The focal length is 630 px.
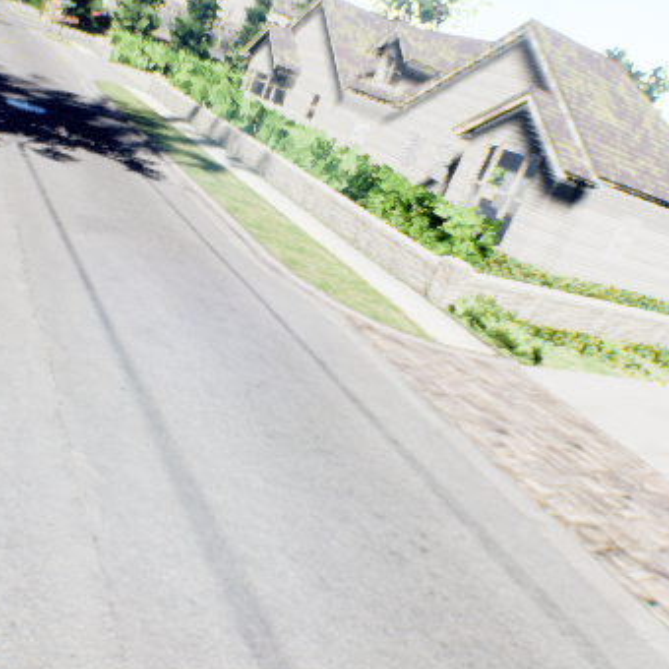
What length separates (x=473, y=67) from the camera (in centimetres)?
2550

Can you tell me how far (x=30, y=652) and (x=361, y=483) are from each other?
333cm

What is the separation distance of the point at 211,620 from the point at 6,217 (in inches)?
251

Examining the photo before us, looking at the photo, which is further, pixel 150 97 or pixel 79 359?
pixel 150 97

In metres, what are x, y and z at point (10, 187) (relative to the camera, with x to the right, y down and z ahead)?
(-5.13, -2.30, 9.10)

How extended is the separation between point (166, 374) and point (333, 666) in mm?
3049

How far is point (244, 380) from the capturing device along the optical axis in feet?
22.6

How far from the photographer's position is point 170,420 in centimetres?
567

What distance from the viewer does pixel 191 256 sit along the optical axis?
9.72m

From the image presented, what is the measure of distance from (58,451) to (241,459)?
159 cm

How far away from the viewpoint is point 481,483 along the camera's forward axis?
717cm

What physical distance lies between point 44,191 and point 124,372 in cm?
525

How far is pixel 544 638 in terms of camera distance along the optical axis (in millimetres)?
5453

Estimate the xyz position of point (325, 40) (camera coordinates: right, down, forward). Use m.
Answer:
(-0.45, -16.52, 33.60)

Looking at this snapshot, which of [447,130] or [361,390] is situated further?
[447,130]

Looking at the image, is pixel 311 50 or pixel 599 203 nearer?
pixel 599 203

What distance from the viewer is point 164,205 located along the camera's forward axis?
11677mm

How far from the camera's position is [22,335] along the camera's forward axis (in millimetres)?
5771

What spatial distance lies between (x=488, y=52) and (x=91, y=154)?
17.6m

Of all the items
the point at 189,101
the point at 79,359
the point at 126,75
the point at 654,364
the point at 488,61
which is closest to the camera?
the point at 79,359

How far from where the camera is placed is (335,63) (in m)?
32.7

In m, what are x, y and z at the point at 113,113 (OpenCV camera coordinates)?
(-7.19, -7.20, 18.85)

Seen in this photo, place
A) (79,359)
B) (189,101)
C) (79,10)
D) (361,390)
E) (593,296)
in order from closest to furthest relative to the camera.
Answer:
(79,359) → (361,390) → (593,296) → (189,101) → (79,10)
